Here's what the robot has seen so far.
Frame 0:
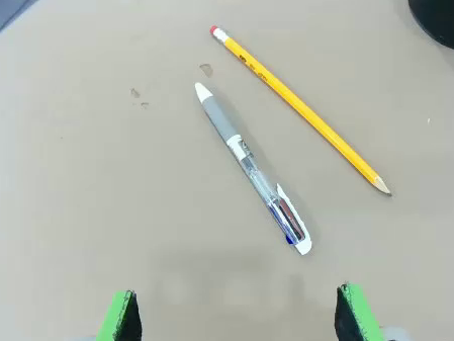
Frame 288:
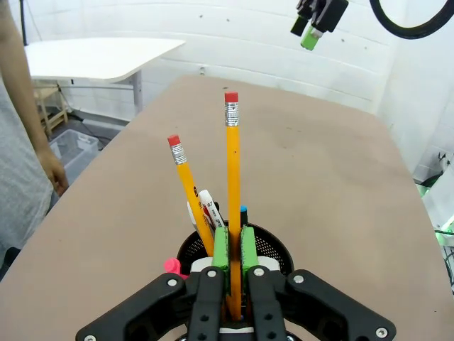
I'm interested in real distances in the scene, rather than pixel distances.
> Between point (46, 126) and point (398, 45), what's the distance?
Approximately 2642 mm
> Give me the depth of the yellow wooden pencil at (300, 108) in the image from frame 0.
Approximately 251 mm
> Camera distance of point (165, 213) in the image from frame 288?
Approximately 313 mm
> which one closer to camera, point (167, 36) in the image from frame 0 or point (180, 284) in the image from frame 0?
Point (180, 284) in the image from frame 0
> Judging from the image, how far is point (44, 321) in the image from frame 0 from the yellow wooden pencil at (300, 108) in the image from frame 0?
Approximately 258 mm
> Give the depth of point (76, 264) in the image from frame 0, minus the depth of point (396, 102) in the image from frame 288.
-1109 mm
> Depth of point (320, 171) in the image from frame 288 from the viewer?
Approximately 412 mm
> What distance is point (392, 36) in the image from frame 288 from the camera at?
Approximately 1142 mm
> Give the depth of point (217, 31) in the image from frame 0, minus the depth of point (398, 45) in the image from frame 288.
-882 mm
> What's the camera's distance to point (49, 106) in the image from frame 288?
Approximately 1970 mm
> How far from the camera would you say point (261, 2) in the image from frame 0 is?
Approximately 277 mm
